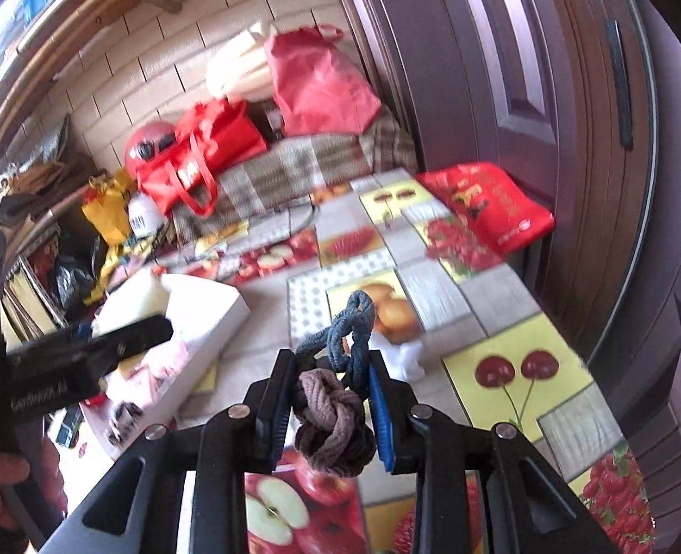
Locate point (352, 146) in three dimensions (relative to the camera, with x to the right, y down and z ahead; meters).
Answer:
(0.031, -0.327, 0.664)

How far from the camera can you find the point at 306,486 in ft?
0.642

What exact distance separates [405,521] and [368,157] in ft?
2.352

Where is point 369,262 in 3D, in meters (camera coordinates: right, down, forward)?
(0.041, -0.020, 0.408)

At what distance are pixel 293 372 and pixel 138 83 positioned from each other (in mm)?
1262

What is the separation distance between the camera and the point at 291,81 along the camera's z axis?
58.5 centimetres

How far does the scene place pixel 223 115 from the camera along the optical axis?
2.057 ft

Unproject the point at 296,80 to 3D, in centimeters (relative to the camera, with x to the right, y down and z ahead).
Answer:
(-10.6, -49.1, 58.6)

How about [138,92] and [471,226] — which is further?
[138,92]

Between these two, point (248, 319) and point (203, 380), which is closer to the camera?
point (203, 380)

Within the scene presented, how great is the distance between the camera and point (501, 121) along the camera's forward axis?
533mm

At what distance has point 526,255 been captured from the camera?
627 millimetres

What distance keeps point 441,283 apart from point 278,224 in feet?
1.307

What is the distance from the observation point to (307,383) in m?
0.093

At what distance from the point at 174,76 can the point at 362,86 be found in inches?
29.60

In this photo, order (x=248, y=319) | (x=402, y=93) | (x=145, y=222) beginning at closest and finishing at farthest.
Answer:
1. (x=248, y=319)
2. (x=402, y=93)
3. (x=145, y=222)

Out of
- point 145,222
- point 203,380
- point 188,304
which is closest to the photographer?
point 203,380

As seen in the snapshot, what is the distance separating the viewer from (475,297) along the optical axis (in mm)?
296

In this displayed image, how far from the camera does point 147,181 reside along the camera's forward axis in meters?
0.678

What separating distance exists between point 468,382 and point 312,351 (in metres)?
0.184

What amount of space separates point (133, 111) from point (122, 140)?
13.4 centimetres

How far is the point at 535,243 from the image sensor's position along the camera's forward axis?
57.2cm

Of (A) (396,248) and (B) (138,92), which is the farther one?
(B) (138,92)
